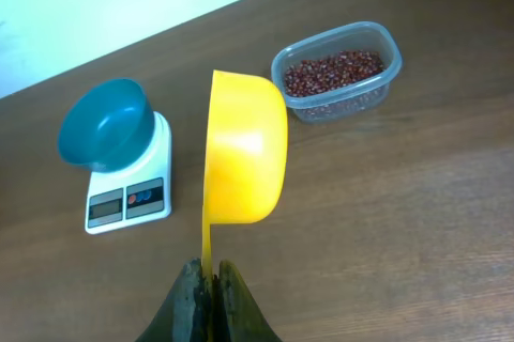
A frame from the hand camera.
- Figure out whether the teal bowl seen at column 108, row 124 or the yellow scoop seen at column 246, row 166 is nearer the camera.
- the yellow scoop
